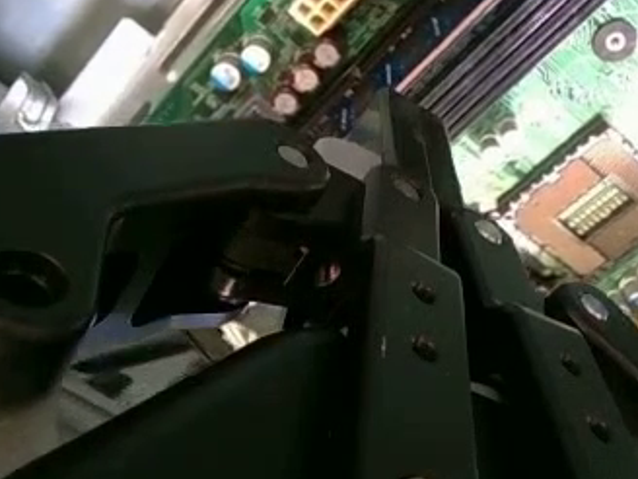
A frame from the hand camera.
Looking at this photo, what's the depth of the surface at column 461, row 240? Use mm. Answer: 118 millimetres
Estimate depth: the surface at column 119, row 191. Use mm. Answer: 87 millimetres
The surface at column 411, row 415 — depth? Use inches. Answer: 2.9 inches
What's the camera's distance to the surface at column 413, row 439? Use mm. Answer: 71 millimetres
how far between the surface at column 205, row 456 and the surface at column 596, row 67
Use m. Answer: 0.170 metres
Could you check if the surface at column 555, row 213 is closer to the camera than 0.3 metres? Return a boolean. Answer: true
